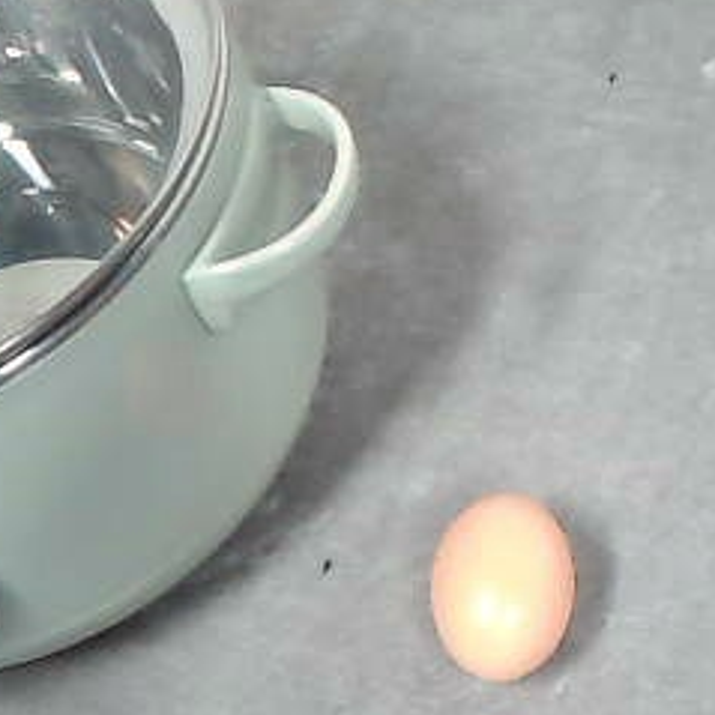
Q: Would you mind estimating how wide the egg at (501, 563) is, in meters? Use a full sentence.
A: The breadth of the egg at (501, 563) is about 0.041 meters.
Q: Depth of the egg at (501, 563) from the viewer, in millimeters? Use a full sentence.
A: The camera is separated from the egg at (501, 563) by 389 millimeters.
